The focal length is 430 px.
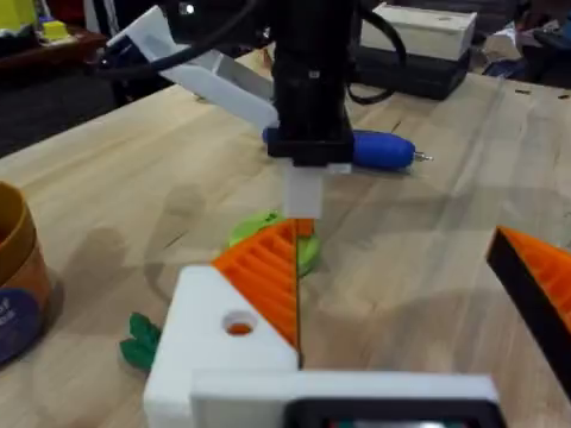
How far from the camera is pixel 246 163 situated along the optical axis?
0.585 m

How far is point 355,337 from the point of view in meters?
0.352

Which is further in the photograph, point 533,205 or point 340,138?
point 533,205

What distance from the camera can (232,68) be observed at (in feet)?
1.140

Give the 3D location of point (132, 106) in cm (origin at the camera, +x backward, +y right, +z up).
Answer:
(-73.8, -25.8, 18.2)

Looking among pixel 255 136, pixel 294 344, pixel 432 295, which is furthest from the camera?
pixel 255 136

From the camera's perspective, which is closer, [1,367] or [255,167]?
[1,367]

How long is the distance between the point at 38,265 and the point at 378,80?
67.2 centimetres

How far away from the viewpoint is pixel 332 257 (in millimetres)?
431

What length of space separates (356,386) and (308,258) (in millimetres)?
301

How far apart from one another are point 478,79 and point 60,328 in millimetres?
864

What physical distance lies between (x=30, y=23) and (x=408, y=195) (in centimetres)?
145.1

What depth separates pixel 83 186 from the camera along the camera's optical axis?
53.5cm

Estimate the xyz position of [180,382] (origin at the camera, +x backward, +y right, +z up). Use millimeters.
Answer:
(-111, -27, -43)

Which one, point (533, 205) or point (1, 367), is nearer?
point (1, 367)

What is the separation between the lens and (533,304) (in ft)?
0.541

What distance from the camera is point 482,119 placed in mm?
717

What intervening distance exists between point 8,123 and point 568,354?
131.95 inches

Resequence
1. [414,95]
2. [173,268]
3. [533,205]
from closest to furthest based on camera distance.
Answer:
[173,268] → [533,205] → [414,95]

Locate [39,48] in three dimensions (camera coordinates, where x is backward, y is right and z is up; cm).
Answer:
(-137.4, -76.9, 51.9)

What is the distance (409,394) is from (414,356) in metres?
0.259

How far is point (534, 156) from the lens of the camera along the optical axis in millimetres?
614

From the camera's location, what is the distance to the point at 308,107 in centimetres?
30.5
